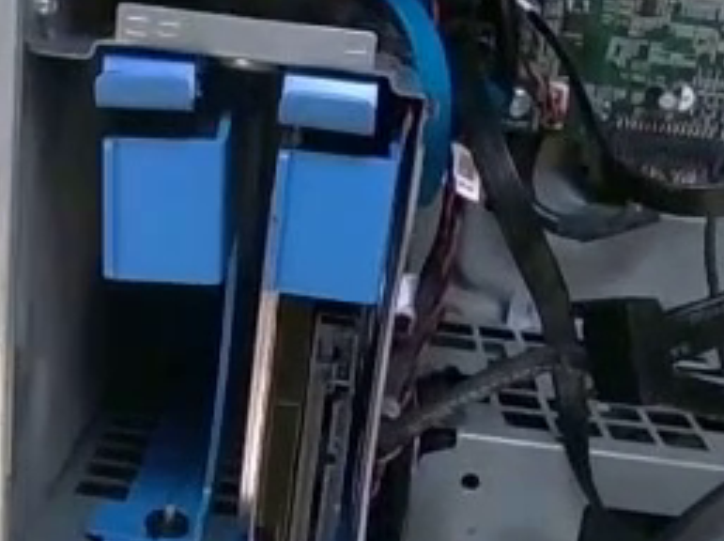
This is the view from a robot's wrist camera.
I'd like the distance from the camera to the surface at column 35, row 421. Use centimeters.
Approx. 23.6 centimeters.
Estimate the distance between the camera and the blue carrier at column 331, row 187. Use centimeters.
Approx. 19.4 centimeters.
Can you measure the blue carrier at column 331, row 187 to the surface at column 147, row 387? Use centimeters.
Approx. 15.2 centimeters.
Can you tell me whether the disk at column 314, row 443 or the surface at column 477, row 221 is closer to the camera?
The disk at column 314, row 443.
